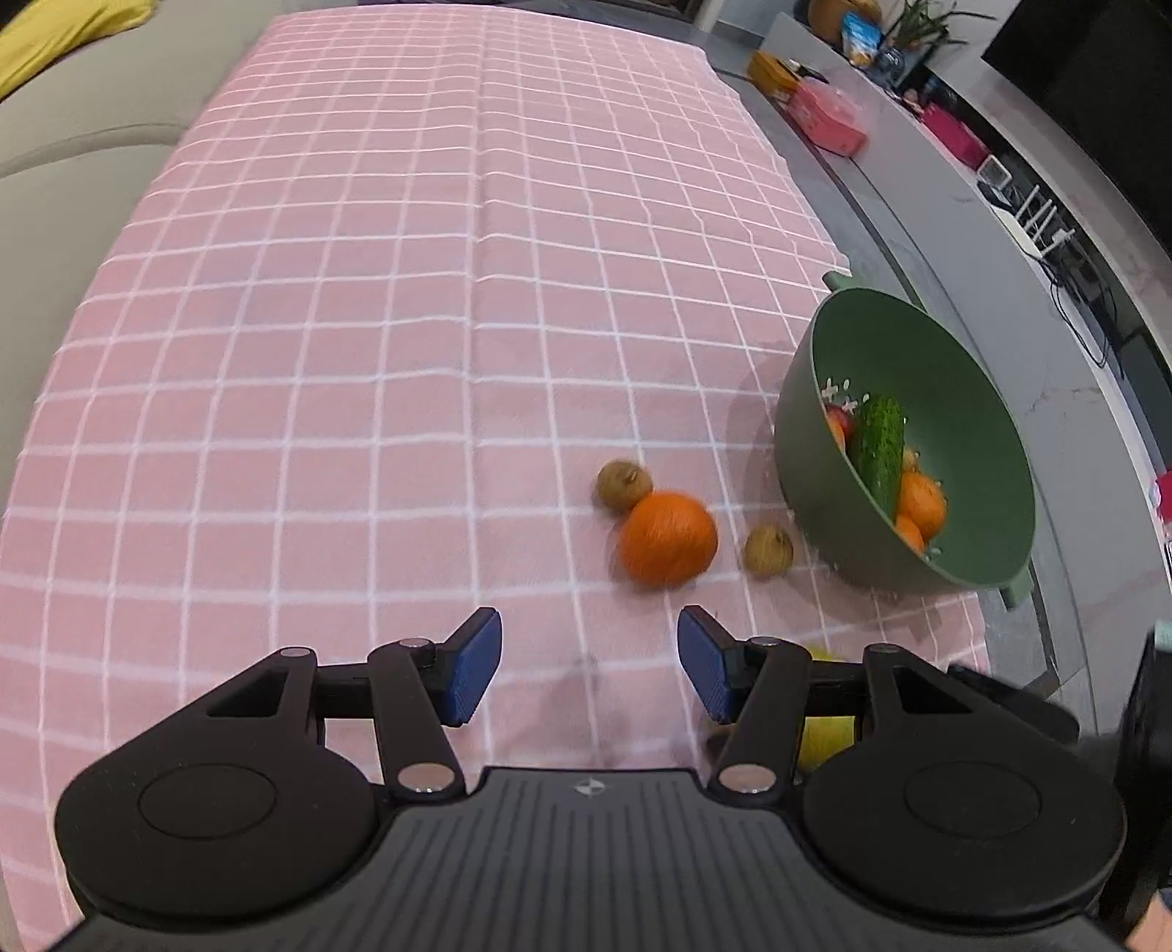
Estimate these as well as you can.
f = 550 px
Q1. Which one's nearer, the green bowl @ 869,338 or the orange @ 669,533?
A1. The orange

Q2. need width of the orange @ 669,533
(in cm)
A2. 4.4 cm

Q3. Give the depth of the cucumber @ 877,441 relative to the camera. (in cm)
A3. 29.0 cm

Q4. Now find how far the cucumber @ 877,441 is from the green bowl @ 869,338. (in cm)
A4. 8.5 cm

